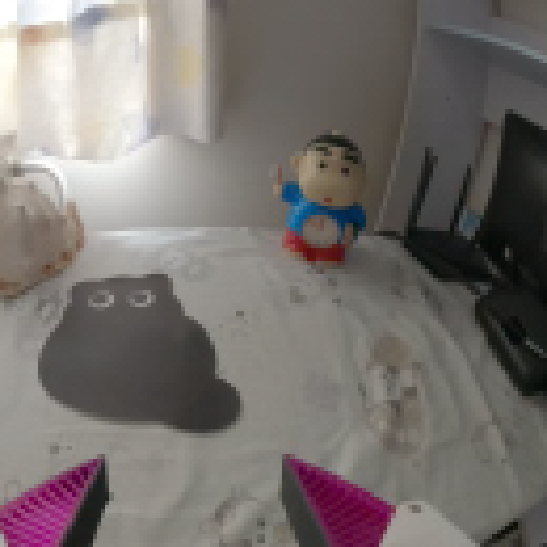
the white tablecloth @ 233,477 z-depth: 319 millimetres
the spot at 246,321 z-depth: 502 millimetres
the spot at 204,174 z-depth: 830 millimetres
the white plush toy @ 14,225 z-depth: 417 millimetres
